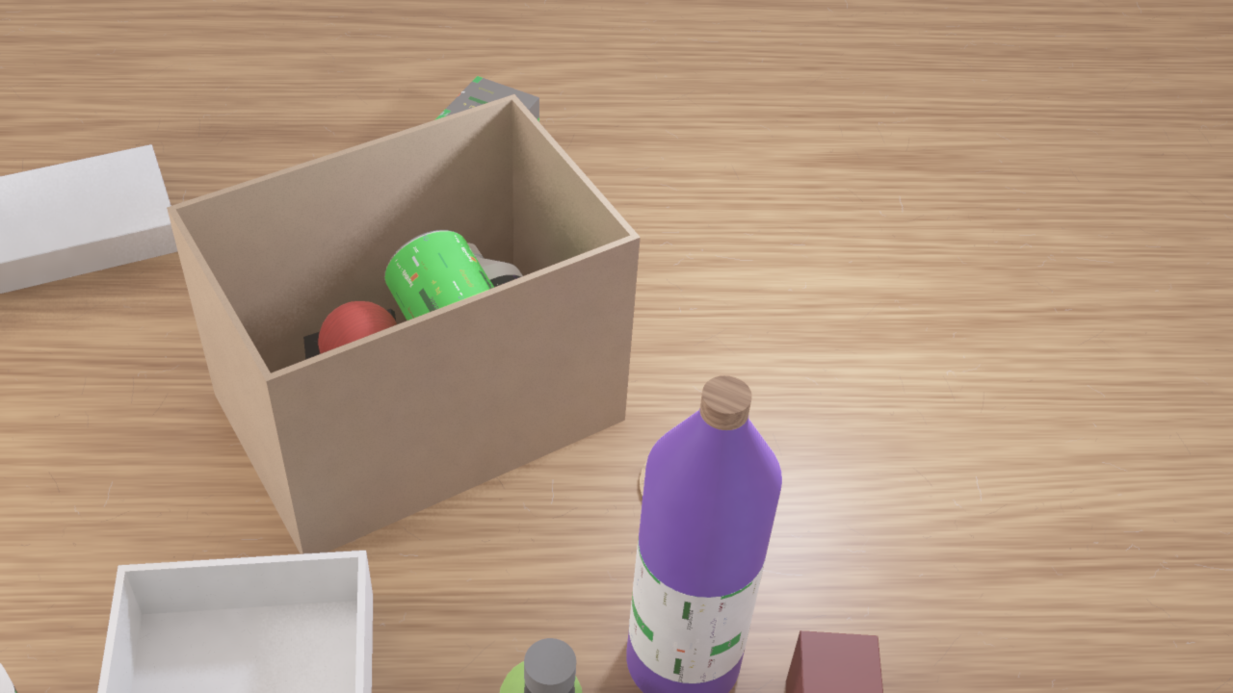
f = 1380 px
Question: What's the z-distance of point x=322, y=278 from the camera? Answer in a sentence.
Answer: From the viewpoint of this photo, point x=322, y=278 is 1.176 metres away.

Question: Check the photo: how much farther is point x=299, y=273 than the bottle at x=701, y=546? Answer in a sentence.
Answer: How much farther point x=299, y=273 is than the bottle at x=701, y=546 from the camera: 0.289 metres.

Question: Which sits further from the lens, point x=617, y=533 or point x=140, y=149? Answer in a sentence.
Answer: Between point x=140, y=149 and point x=617, y=533, the more distant from the lens is point x=140, y=149.

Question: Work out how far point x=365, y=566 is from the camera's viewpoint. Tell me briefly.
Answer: The photo places point x=365, y=566 at a depth of 1.023 metres.

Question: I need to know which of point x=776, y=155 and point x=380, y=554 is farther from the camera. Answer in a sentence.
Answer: In this photo, of point x=776, y=155 and point x=380, y=554, the more distant one is point x=776, y=155.

